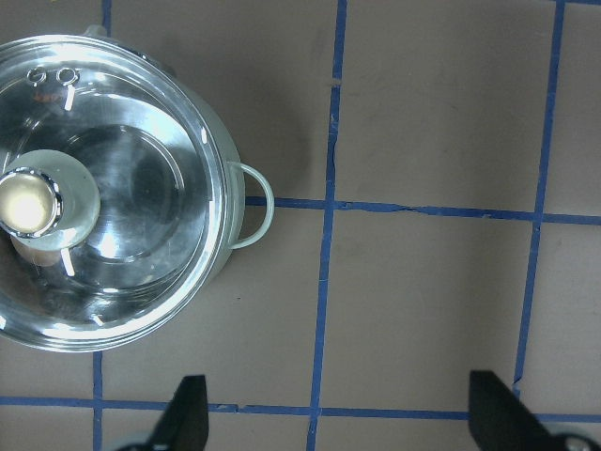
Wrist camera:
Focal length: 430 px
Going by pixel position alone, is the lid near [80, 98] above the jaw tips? yes
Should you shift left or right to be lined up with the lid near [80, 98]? left
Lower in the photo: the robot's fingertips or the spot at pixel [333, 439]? the spot at pixel [333, 439]
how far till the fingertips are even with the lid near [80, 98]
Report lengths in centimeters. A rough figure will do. 24
